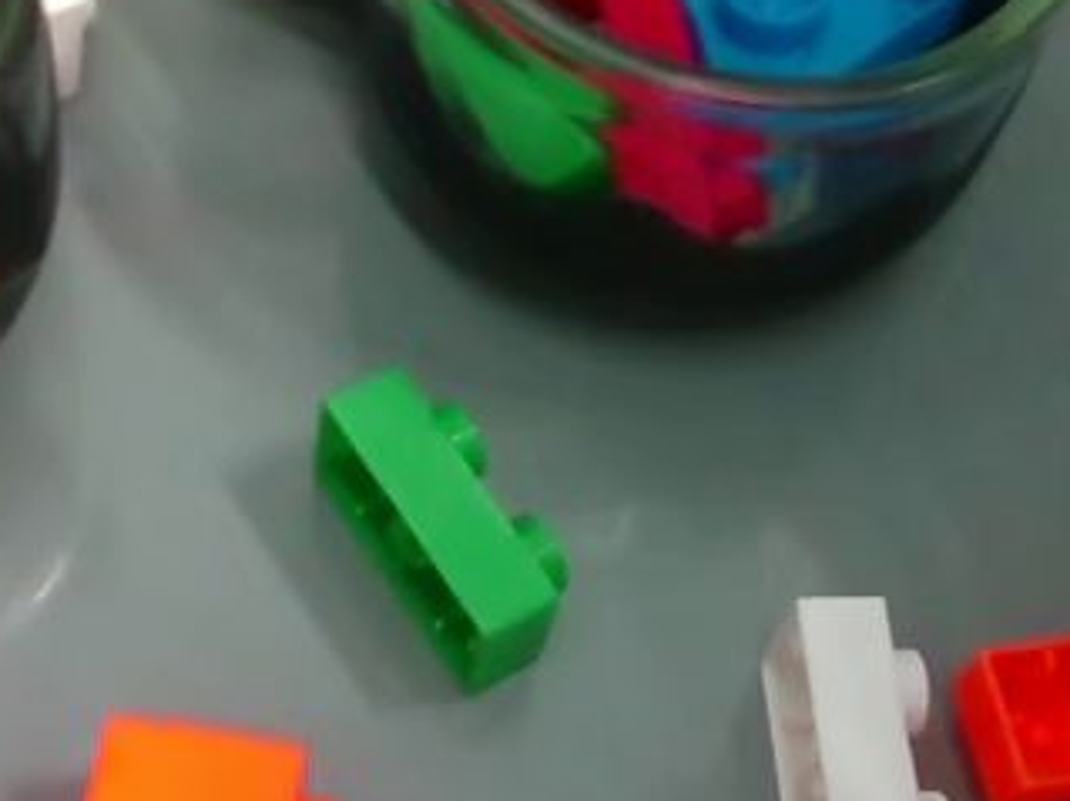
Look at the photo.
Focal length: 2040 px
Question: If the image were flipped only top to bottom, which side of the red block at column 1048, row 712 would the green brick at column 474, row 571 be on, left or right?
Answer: left

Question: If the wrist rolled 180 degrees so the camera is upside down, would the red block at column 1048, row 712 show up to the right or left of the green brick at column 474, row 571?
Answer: left

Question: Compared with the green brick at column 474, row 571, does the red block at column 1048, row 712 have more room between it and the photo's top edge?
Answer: yes

